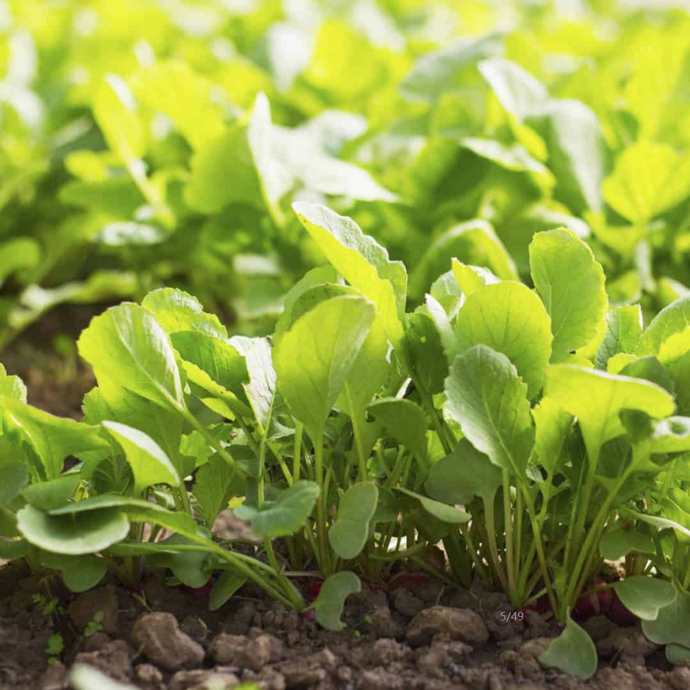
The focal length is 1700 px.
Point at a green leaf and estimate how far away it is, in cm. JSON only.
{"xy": [366, 387], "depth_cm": 68.9}
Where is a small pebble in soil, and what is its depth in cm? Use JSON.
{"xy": [166, 642], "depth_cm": 67.5}
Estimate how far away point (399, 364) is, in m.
0.72
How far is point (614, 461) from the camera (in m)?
0.69
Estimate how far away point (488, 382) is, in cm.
67.0
